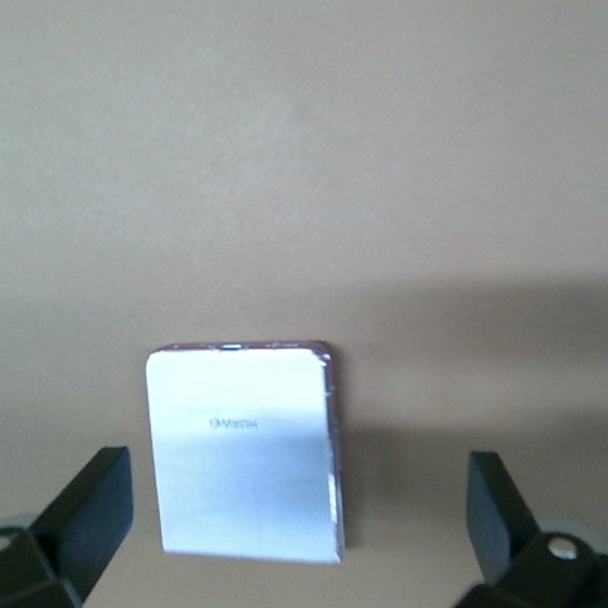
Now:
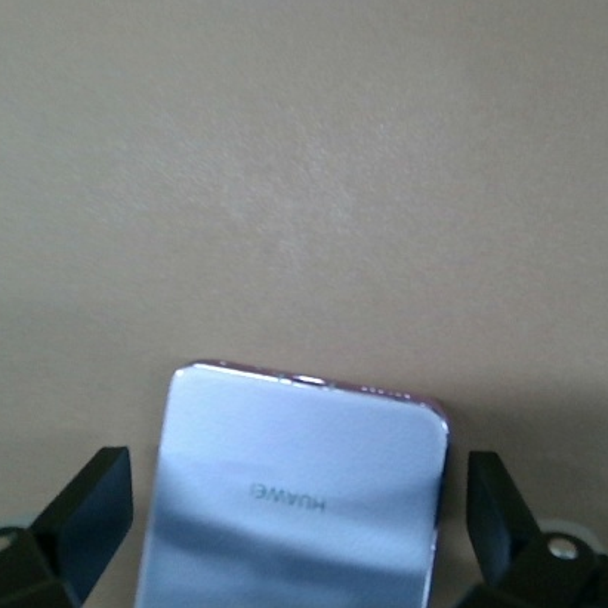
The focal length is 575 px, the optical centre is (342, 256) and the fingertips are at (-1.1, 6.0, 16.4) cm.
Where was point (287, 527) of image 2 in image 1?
[239, 458]
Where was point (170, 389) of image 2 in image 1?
[146, 370]
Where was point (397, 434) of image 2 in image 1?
[291, 372]
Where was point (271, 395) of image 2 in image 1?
[209, 362]
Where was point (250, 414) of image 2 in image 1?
[199, 377]
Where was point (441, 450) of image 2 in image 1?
[321, 377]
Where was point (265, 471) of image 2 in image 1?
[215, 411]
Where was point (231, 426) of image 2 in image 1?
[188, 387]
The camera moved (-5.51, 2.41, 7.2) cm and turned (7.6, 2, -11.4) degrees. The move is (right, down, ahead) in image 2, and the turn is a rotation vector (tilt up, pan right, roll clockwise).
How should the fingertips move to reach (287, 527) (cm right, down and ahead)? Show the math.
In image 1: (239, 458)
Lens distortion: small
With the camera's turn undone = (239, 458) rotated by (-7.6, -2, 11.4) degrees = (164, 521)
Parallax in x = 164 - 287 = -123 px
Pixels from centre = 164 - 342 = -178 px
Depth = (focal length × move right - pixels from centre × move ahead) / parallax = (575 × (-5.51) - (-178) × 7.2) / (-123) = (-3168.25 - (-1281.6)) / (-123) = -1886.65 / (-123) = 15.3 cm
Right of the camera = (x - centre x) × depth / focal length = (287 - 342) × 15.3 / 575 = -1.5 cm
Down from the camera = (y - centre y) × depth / focal length = (527 - 256) × 15.3 / 575 = 7.2 cm
Offset = (right, down, depth) - fingertips = (-1.5, 7.2, 15.3) - (-1.1, 6.0, 16.4) = (-0.4, 1.2, -1.1) cm
Between the fingers? maybe
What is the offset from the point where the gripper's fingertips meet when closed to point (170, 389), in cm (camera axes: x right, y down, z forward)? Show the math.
In image 1: (146, 370)
Lens distortion: small
With the camera's turn undone = (146, 370) rotated by (-7.6, -2, 11.4) degrees = (89, 408)
Parallax in x = 89 - 170 = -81 px
Pixels from centre = 89 - 342 = -253 px
Depth = (focal length × move right - pixels from centre × move ahead) / parallax = (575 × (-5.51) - (-253) × 7.2) / (-81) = (-3168.25 - (-1821.6)) / (-81) = -1346.65 / (-81) = 16.6 cm
Right of the camera = (x - centre x) × depth / focal length = (170 - 342) × 16.6 / 575 = -5.0 cm
Down from the camera = (y - centre y) × depth / focal length = (389 - 256) × 16.6 / 575 = 3.8 cm
Offset = (right, down, depth) - fingertips = (-5.0, 3.8, 16.6) - (-1.1, 6.0, 16.4) = (-3.9, -2.2, 0.2) cm
Between the fingers? no
